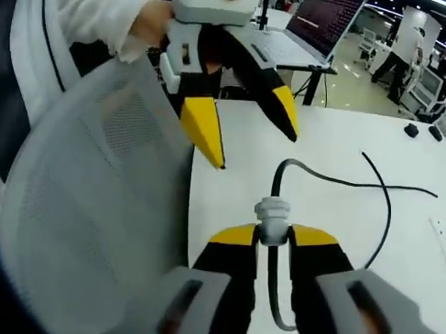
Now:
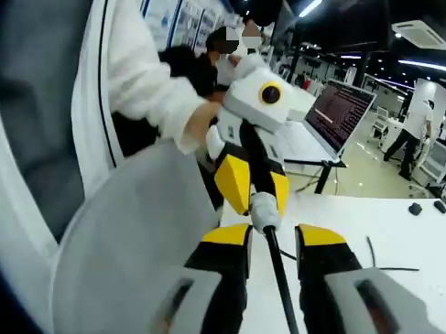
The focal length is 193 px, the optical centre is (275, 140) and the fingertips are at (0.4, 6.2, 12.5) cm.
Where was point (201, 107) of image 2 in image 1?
[149, 5]
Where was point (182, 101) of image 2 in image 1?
[127, 3]
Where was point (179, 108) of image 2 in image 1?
[122, 11]
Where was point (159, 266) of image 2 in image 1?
[129, 209]
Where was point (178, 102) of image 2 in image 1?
[121, 6]
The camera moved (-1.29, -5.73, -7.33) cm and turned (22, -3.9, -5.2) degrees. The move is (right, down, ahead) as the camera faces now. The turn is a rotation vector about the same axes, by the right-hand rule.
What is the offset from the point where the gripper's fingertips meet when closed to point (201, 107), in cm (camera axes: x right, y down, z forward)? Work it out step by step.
Match in image 1: (149, 5)
Lens distortion: too large to triangulate
Depth ≈ 27.8 cm
Right of the camera ≈ -11.5 cm
Down from the camera ≈ -5.0 cm
From the fingertips = (right, down, depth) - fingertips = (-11.5, -5.0, 27.8) - (0.4, 6.2, 12.5) = (-11.9, -11.2, 15.3) cm
Would the fingertips close on that exact spot? no
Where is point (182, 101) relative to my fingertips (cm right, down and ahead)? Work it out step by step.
Match in image 1: (127, 3)
Lens distortion: too large to triangulate
Depth ≈ 28.4 cm
Right of the camera ≈ -15.1 cm
Down from the camera ≈ -6.4 cm
From the fingertips = (right, down, depth) - fingertips = (-15.1, -6.4, 28.4) - (0.4, 6.2, 12.5) = (-15.5, -12.6, 15.9) cm
Would the fingertips close on that exact spot? no
